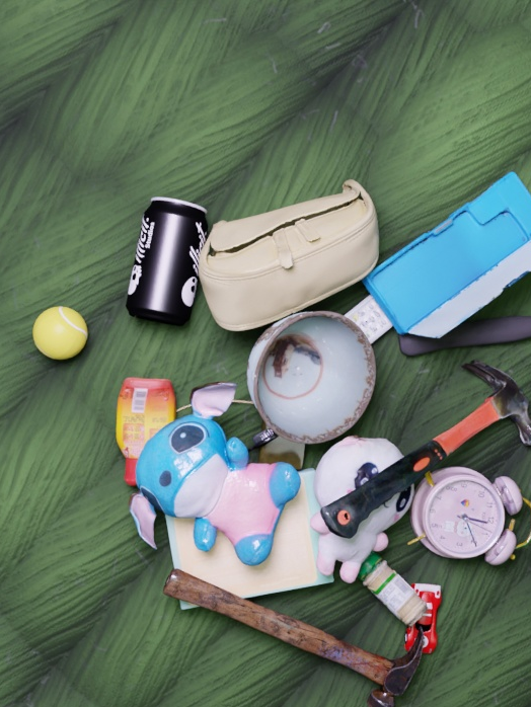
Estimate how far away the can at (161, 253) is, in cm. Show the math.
Endpoints: (180, 200), (156, 321)
True size ≈ 15.3 cm
Size in pixels = √((180 − 156)² + (321 − 200)²) = 123 px
Focal length ≈ 930 px
Depth = focal length × true size ÷ size in pixels = 930 × 15.3 ÷ 123 = 115.7 cm
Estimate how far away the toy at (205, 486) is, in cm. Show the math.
Endpoints: (208, 385), (208, 551)
True size ≈ 19.6 cm
Size in pixels = 551 − 385 = 166 px
Depth = focal length × true size ÷ size in pixels = 930 × 19.6 ÷ 166 = 109.8 cm
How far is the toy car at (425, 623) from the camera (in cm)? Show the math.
Endpoints: (430, 583), (424, 654)
True size ≈ 9.0 cm
Size in pixels = √((430 − 424)² + (654 − 583)²) = 71 px
Depth = focal length × true size ÷ size in pixels = 930 × 9.0 ÷ 71 = 117.9 cm
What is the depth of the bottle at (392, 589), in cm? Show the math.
Endpoints: (363, 562), (421, 619)
True size ≈ 10.1 cm
Size in pixels = √((421 − 363)² + (619 − 562)²) = 81 px
Depth = focal length × true size ÷ size in pixels = 930 × 10.1 ÷ 81 = 116.0 cm
